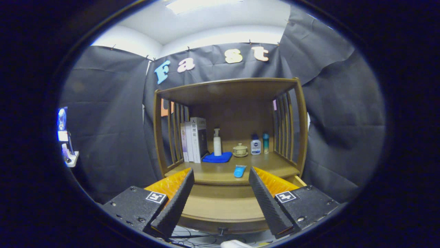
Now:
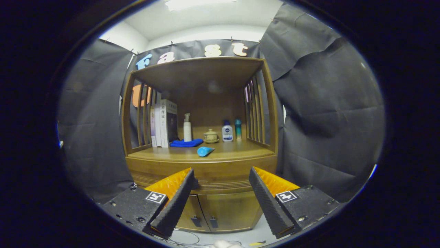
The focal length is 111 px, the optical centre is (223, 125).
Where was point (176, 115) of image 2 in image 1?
[206, 130]
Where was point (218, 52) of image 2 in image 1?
[239, 58]
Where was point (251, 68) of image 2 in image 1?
[285, 83]
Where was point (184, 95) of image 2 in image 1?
[210, 108]
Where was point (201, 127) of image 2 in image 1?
[230, 141]
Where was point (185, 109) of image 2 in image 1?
[214, 123]
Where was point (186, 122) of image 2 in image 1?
[216, 137]
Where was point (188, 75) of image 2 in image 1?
[216, 90]
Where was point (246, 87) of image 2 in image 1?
[274, 100]
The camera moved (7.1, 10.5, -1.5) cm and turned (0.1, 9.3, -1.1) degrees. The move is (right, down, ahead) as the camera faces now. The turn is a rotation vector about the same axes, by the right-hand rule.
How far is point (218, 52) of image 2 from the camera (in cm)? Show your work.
Match in image 1: (239, 58)
Lens distortion: too large to triangulate
Depth ~ 86.7 cm
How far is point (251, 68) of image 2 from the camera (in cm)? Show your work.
Match in image 1: (285, 83)
Lens distortion: too large to triangulate
Depth ~ 42.5 cm
